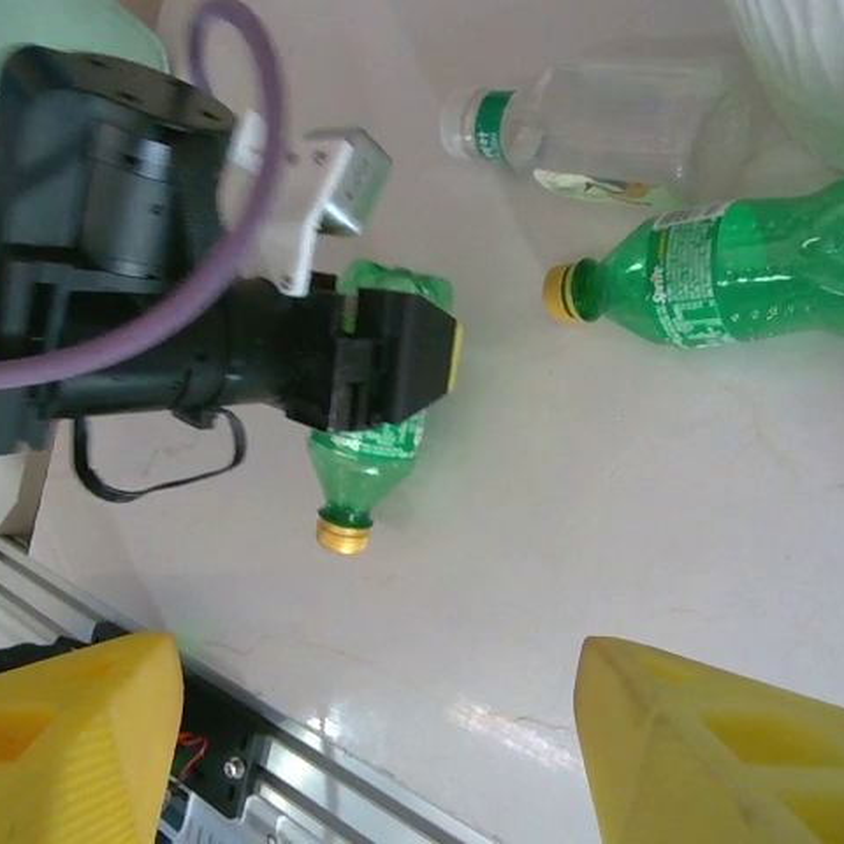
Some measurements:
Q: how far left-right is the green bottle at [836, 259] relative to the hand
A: From here, 6.7 inches to the right.
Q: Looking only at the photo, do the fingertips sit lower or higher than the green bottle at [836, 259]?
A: In the photo, the fingertips appear lower than the green bottle at [836, 259].
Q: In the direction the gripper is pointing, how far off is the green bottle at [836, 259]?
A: That'd be 7.3 inches.
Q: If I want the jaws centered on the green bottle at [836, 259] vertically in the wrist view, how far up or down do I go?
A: Approximately 0.5 inches up.
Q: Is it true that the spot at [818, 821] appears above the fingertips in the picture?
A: No.
